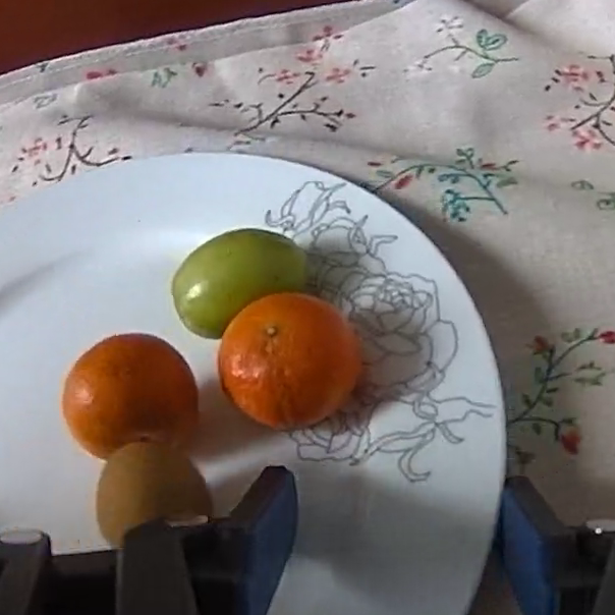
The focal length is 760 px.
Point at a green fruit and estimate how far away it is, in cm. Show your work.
Pixel: (234, 268)
Edges: (176, 310), (293, 243)
Span in pixels = sqrt((293 - 176)^2 + (310 - 243)^2) = 135 px
Physical span ≈ 3.2 cm
Depth = focal length * physical span / span in pixels = 760 * 3.2 / 135 = 18.0 cm
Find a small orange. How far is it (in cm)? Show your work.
Pixel: (290, 355)
Edges: (240, 409), (338, 310)
Span in pixels = sqrt((338 - 240)^2 + (409 - 310)^2) = 139 px
Physical span ≈ 3.1 cm
Depth = focal length * physical span / span in pixels = 760 * 3.1 / 139 = 16.9 cm
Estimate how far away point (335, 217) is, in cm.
19.3
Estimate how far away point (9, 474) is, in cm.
16.5
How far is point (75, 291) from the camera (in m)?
0.194
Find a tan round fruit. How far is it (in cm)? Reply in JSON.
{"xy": [144, 484], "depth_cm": 13.5}
